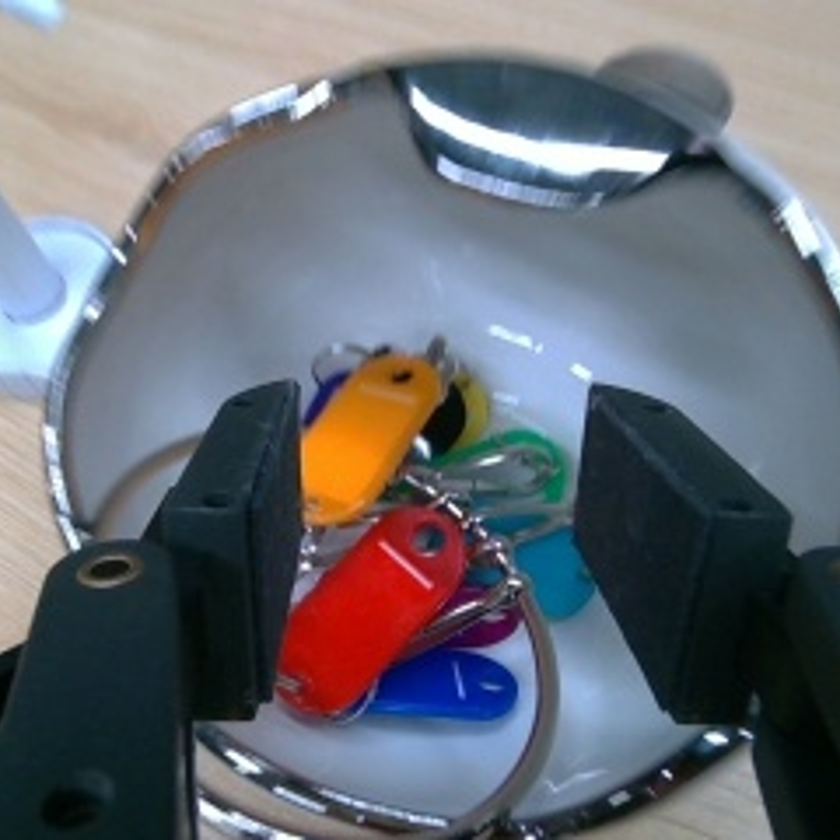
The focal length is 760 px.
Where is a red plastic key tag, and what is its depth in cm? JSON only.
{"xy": [379, 596], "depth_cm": 14.9}
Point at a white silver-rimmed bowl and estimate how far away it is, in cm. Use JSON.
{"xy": [411, 201], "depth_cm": 16.4}
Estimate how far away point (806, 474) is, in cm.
11.9
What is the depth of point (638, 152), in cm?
10.6
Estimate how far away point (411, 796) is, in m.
0.12
